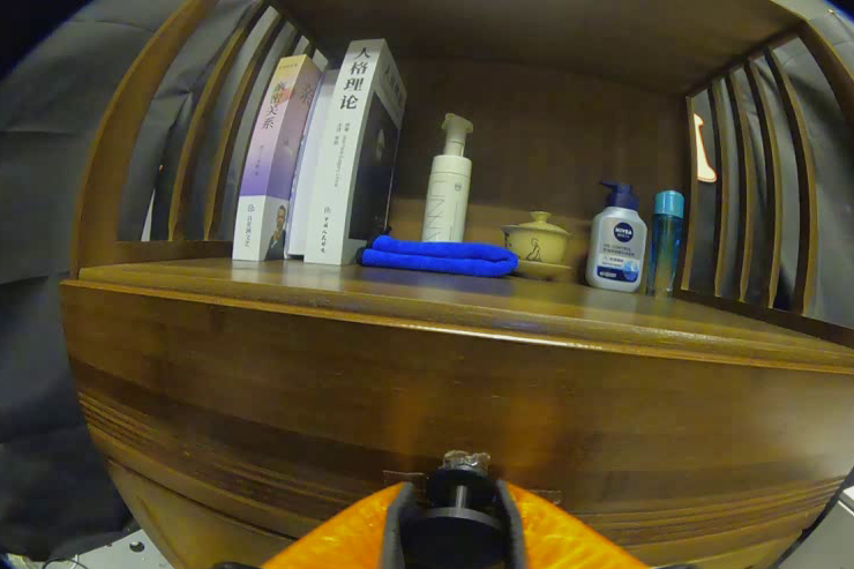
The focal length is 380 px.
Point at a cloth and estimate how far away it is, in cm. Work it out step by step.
Pixel: (457, 257)
Edge pixels: (363, 249), (516, 263)
Span in the image = √((516 − 363)² + (263 − 249)²) = 154 px
Actual span ≈ 13.5 cm
Distance = focal length × actual span / span in the image = 380 × 13.5 / 154 = 33.3 cm
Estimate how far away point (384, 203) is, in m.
0.41
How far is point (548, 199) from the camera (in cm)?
45.2
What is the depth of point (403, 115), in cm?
42.2
